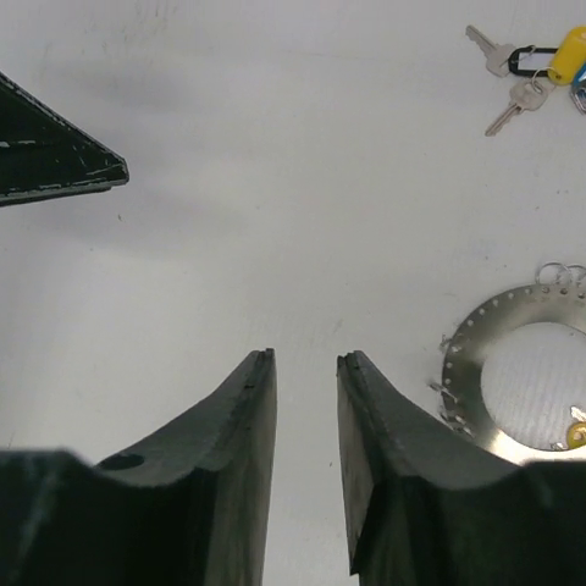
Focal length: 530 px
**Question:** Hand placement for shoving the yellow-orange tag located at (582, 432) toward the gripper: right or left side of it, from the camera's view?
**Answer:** right

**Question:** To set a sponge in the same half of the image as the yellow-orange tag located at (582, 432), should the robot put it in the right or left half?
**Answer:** right

